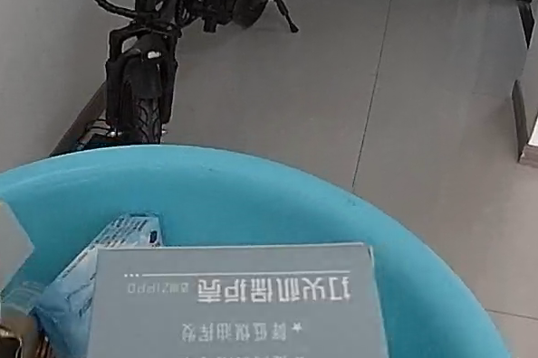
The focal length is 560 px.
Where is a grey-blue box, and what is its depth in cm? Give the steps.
Location: (218, 351)
Endpoints: (88, 356), (387, 350)
Span in pixels = √((387 − 88)² + (356 − 350)²) = 299 px
Actual span ≈ 6.0 cm
Depth = focal length × actual span / span in pixels = 560 × 6.0 / 299 = 11.2 cm
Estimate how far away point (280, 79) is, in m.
1.695
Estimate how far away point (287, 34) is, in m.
1.866
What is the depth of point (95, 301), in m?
0.115
